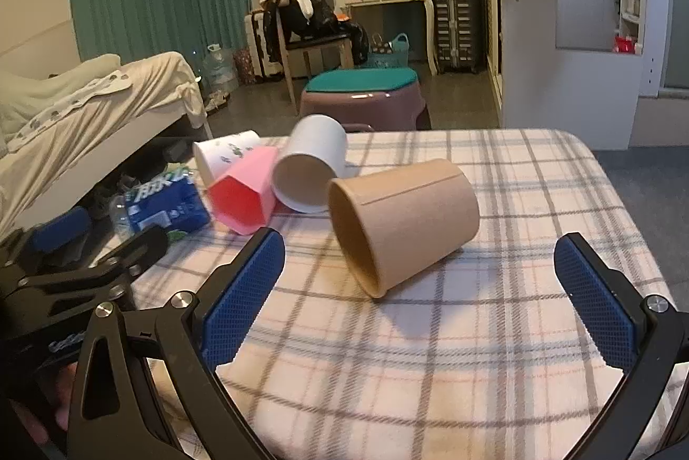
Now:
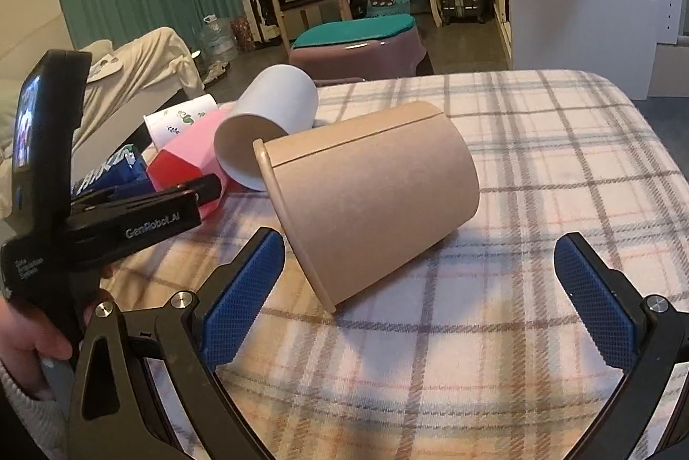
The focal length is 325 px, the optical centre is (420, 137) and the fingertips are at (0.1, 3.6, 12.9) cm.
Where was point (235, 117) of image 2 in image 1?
[293, 156]
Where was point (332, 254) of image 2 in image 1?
[393, 260]
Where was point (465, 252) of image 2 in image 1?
[464, 256]
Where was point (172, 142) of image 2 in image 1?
[231, 170]
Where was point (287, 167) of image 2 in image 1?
[372, 205]
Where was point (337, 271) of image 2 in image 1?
[393, 269]
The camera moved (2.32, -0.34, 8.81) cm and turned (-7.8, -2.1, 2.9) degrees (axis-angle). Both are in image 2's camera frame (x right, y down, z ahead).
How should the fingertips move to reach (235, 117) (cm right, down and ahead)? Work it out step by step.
Same point in image 1: (293, 156)
Lens distortion: too large to triangulate
Depth by eye ≈ 19.7 cm
Right of the camera ≈ -12.7 cm
Down from the camera ≈ -1.4 cm
Offset = (right, down, depth) - fingertips = (-12.7, -1.4, 19.7) - (0.1, 3.6, 12.9) = (-12.8, -5.0, 6.8) cm
Between the fingers? no
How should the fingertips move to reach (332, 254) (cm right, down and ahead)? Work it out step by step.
Same point in image 1: (393, 260)
Lens distortion: small
Corrected for the turn = (393, 260) rotated by (7.8, 2.1, -2.9) degrees = (411, 212)
Shift in x = 411 - 332 = 79 px
Pixels from centre = 411 - 420 = -9 px
Depth = (focal length * move right - pixels from centre * move ahead) / shift = (325 * 2.32 - (-9) * 8.81) / 79 = (754 - (-79.29)) / 79 = 833.29 / 79 = 10.5 cm
Right of the camera ≈ -3.1 cm
Down from the camera ≈ 4.1 cm
Offset = (right, down, depth) - fingertips = (-3.1, 4.1, 10.5) - (0.1, 3.6, 12.9) = (-3.2, 0.5, -2.4) cm
Between the fingers? maybe
